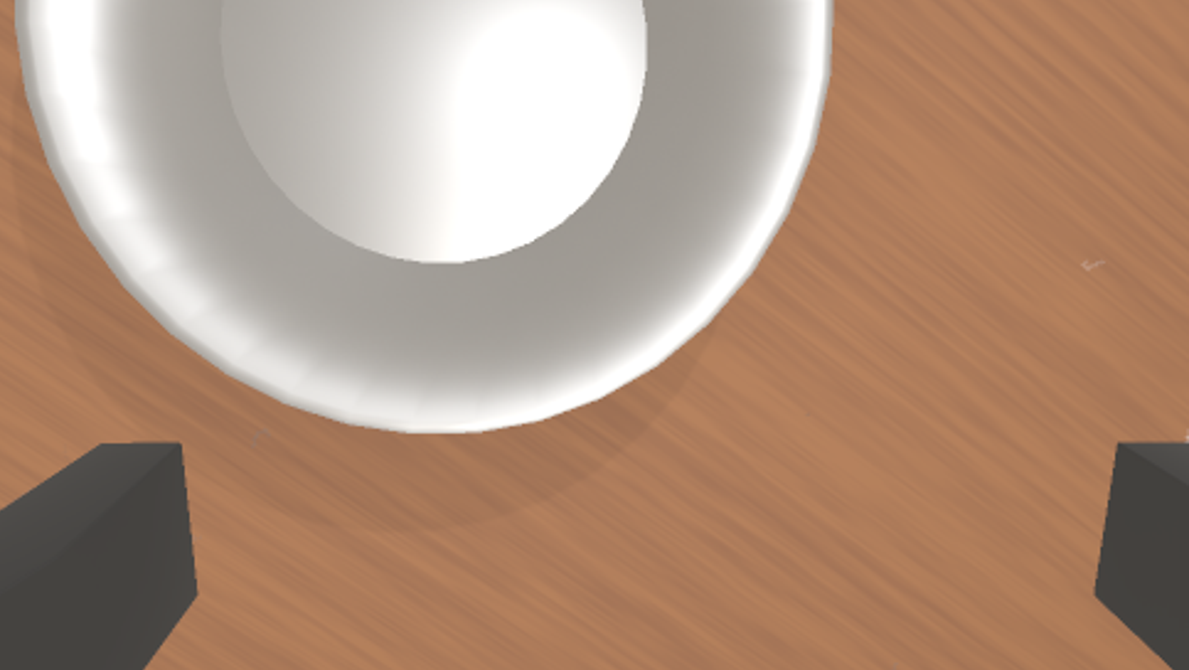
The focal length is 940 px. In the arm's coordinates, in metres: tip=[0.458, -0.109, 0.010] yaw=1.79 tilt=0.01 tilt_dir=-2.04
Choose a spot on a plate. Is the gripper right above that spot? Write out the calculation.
Plate: pixel (427, 112)
Where the gripper would land: (613, 336)
Error right in the picture ~ -0.040 m
Error up in the picture ~ 0.047 m
Picture right, in the arm's axes = (cos(yaw), sin(yaw)) = (cos(1.79), sin(1.79)) = (-0.217, 0.976)
Picture up, in the arm's axes = (-sin(yaw), cos(yaw)) = (-0.976, -0.217)
Move = error right * picture right + error up * picture up = -0.040 * (-0.217, 0.976) + 0.047 * (-0.976, -0.217) = (-0.037, -0.049) m
Goal = tip + move = (0.458, -0.109) + (-0.037, -0.049) = (0.421, -0.158) m
Distance to move = sqrt((-0.037)**2 + (-0.049)**2) = 0.061 m
Lined up (within 0.02 m)? 0.061 >= 0.02, so no
